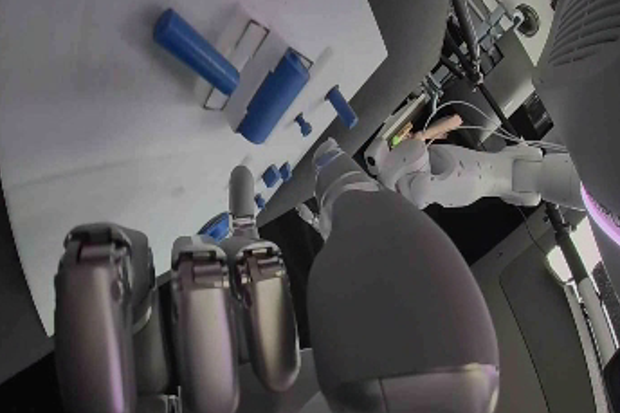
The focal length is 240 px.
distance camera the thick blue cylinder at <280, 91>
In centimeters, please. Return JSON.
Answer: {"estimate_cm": 16.0}
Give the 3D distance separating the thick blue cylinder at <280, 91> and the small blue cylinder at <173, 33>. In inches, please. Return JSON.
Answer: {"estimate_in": 3.3}
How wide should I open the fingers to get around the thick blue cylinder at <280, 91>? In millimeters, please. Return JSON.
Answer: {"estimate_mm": 22}
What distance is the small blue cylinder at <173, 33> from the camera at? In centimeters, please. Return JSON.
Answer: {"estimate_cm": 8.6}
